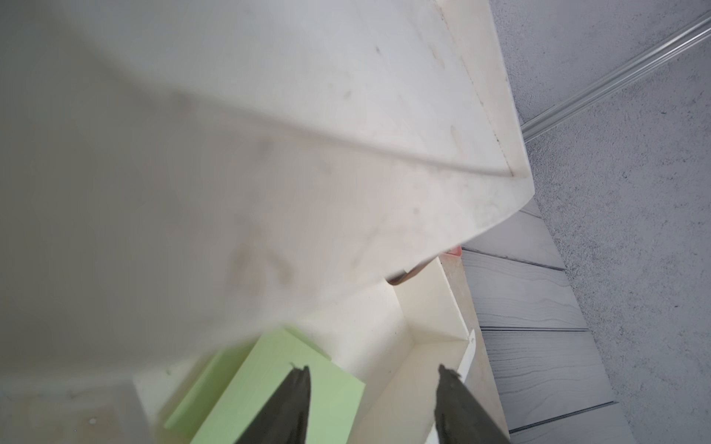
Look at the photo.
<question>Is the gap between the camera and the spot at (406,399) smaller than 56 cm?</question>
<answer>Yes.</answer>
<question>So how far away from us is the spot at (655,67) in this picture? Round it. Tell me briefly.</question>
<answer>The spot at (655,67) is at a depth of 51 cm.</answer>
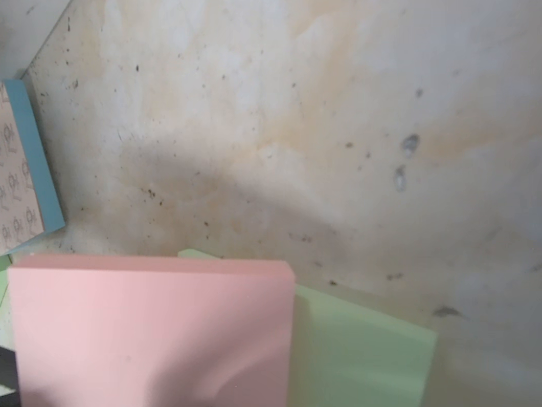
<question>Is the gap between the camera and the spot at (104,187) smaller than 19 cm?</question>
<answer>Yes.</answer>
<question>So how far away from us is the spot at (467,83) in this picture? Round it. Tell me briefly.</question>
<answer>The spot at (467,83) is at a depth of 8 cm.</answer>
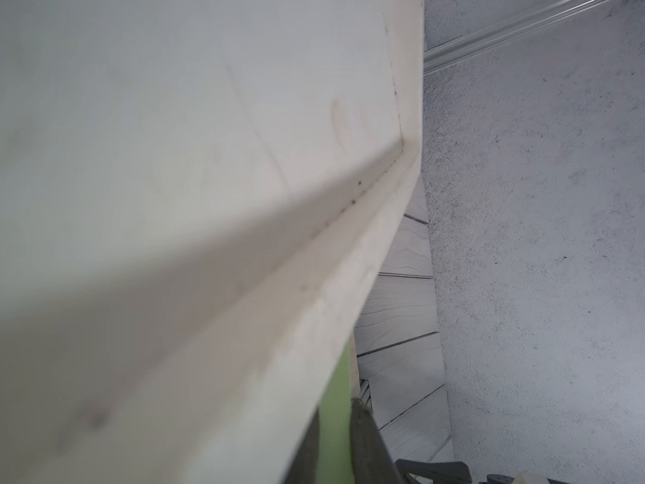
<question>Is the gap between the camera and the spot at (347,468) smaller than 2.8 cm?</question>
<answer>No.</answer>
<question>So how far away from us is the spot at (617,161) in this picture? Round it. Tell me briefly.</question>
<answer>The spot at (617,161) is at a depth of 51 cm.</answer>
